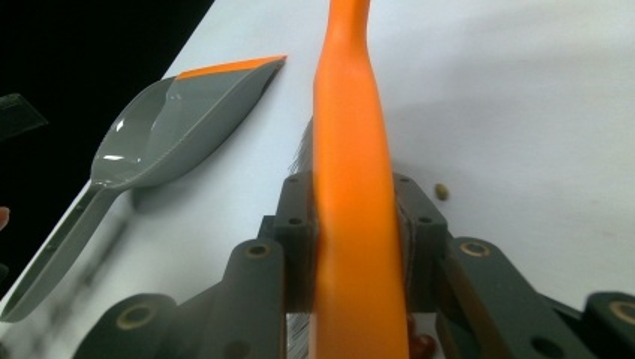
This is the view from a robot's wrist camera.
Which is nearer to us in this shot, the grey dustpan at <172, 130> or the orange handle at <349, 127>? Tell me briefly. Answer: The orange handle is in front.
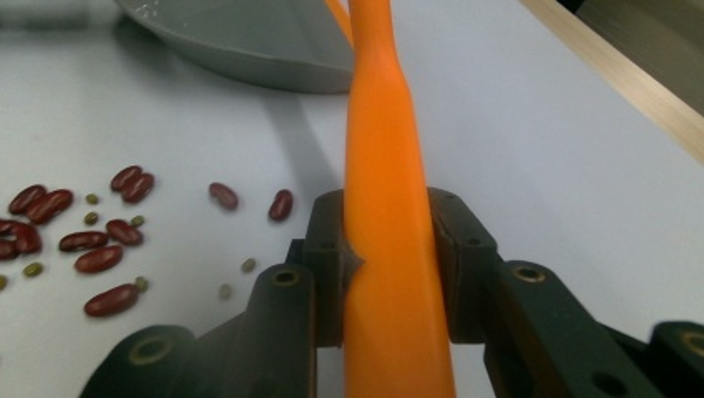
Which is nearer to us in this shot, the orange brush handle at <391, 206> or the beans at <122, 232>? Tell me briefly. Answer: The orange brush handle is in front.
